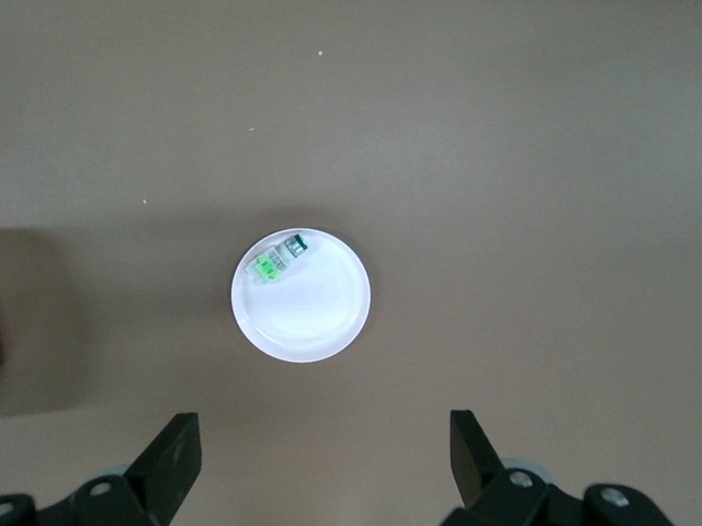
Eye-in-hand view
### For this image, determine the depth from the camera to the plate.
58.4 cm.

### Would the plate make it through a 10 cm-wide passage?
Nope.

